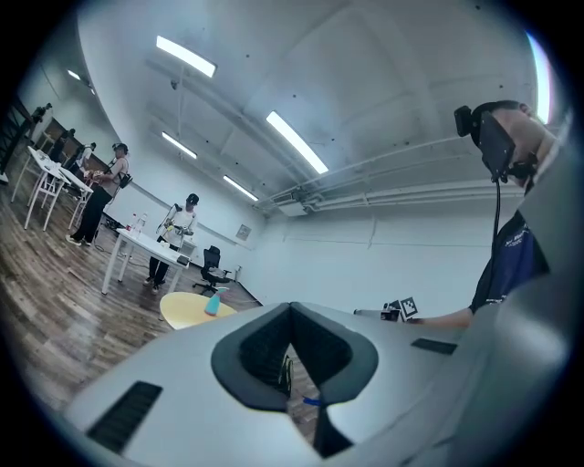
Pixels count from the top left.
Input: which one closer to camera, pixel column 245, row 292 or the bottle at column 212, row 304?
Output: the bottle at column 212, row 304
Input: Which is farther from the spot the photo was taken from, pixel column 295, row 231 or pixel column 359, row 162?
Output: pixel column 295, row 231
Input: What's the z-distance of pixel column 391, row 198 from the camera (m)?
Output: 2.18 m
